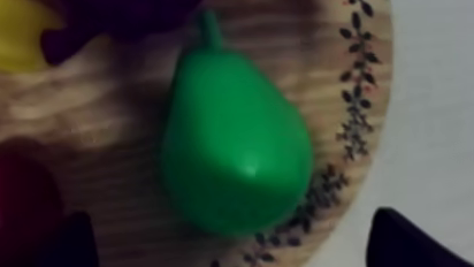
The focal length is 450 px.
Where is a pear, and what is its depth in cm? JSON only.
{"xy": [238, 158], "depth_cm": 16.1}
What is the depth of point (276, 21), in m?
0.217
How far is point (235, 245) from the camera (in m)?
0.210
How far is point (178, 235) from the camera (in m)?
0.204
